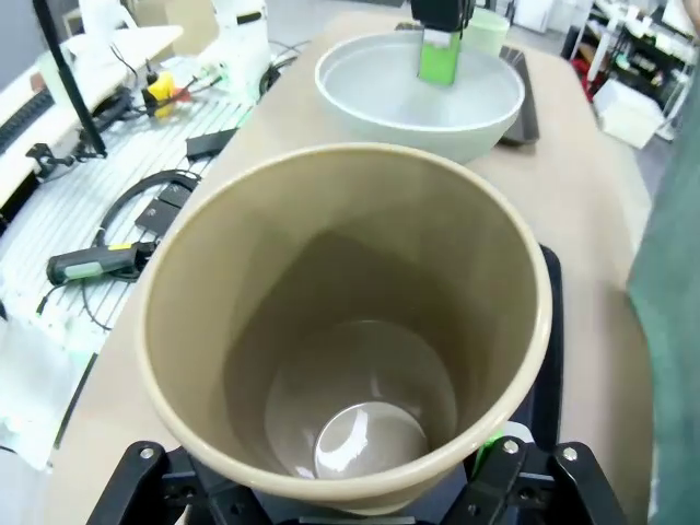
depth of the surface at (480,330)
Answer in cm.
11.6
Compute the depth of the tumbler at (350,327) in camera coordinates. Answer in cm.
15.4
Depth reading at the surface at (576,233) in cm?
46.6
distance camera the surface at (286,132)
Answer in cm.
54.4
